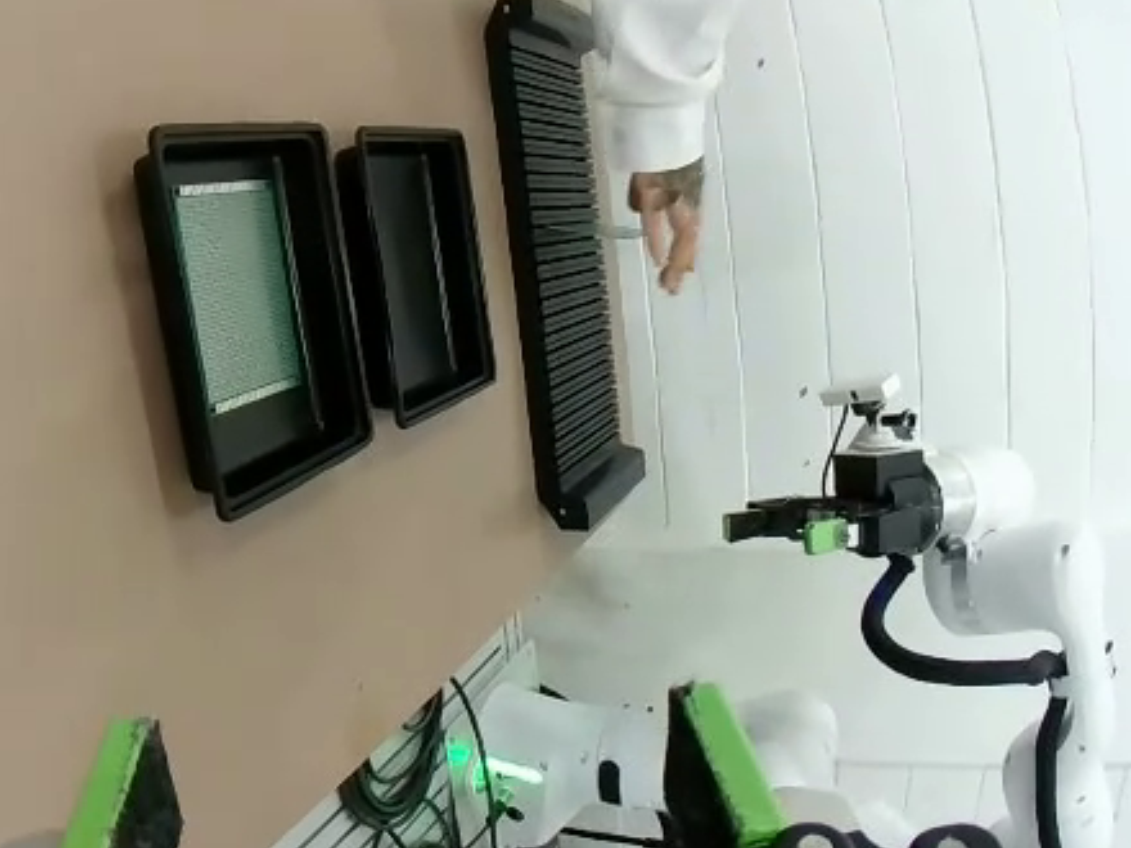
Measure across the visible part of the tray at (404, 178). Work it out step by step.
Physical size ≈ 18.8 cm
Opposite edges: (397, 129), (436, 412)
Size in the image = sqrt((436 - 397)^2 + (412 - 129)^2) = 286 px
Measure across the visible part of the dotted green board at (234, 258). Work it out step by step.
Physical size ≈ 11.8 cm
Opposite edges: (221, 183), (260, 398)
Size in the image = sqrt((260 - 221)^2 + (398 - 183)^2) = 219 px
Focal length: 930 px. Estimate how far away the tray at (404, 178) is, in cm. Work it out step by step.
Distance from the camera = focal length * physical size / size in the image = 930 * 18.8 / 286 = 61.1 cm
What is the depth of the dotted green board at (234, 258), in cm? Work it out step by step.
Distance from the camera = focal length * physical size / size in the image = 930 * 11.8 / 219 = 50.1 cm
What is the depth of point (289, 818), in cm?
51.3
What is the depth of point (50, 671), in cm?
37.0
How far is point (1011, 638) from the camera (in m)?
1.65
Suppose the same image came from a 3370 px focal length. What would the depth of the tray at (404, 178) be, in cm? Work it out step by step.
Distance from the camera = focal length * physical size / size in the image = 3370 * 18.8 / 286 = 221.5 cm
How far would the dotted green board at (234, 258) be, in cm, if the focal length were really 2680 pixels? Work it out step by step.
Distance from the camera = focal length * physical size / size in the image = 2680 * 11.8 / 219 = 144.4 cm
